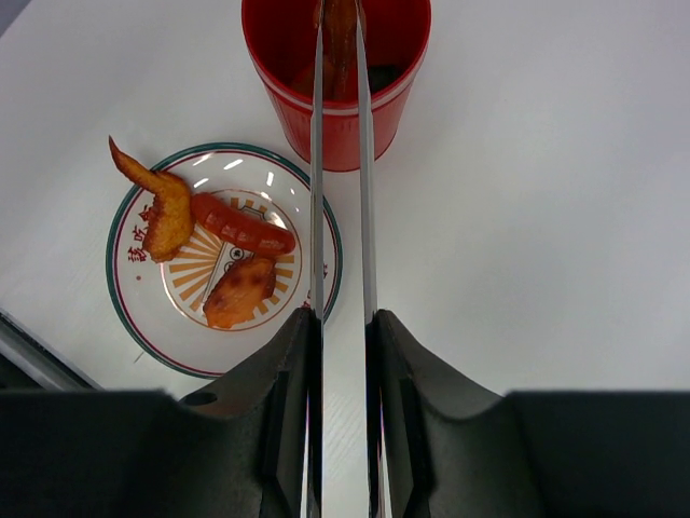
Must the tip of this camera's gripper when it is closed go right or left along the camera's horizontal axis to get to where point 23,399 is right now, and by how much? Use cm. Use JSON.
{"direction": "left", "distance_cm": 2.5}

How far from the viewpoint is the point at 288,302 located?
37.0 centimetres

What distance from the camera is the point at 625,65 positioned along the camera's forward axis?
0.384m

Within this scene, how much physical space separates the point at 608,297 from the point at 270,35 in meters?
0.353

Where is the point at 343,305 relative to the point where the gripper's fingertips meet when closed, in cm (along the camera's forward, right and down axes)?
(22.6, -0.4, 1.8)

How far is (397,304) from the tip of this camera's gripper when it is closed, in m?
0.232

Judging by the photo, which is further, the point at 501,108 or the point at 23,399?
the point at 501,108

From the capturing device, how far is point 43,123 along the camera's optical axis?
379mm

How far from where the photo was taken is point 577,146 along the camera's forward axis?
0.382 meters

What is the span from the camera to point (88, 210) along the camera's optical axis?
0.377 metres

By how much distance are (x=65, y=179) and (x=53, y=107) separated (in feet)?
0.222

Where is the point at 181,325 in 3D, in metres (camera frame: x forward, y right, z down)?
(0.366, -0.146, 0.054)

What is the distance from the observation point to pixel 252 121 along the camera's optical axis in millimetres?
380

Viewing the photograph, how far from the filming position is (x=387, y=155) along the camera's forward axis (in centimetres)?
38.0

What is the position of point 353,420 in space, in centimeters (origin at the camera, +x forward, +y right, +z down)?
(37.3, 0.3, 13.9)

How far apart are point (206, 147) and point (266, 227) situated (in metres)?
0.087

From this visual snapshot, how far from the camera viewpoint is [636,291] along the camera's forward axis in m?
0.378

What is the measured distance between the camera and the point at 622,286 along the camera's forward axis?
37.8 cm

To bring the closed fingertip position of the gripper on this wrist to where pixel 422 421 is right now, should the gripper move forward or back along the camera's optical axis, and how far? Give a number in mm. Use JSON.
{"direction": "back", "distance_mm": 93}

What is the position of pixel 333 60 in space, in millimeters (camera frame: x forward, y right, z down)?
(235, -9, -113)

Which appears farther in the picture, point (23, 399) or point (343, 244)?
point (343, 244)

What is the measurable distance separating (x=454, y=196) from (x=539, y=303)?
0.402 feet

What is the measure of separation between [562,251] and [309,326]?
324 millimetres

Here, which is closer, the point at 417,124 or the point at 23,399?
the point at 23,399

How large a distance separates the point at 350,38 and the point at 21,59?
34.3cm
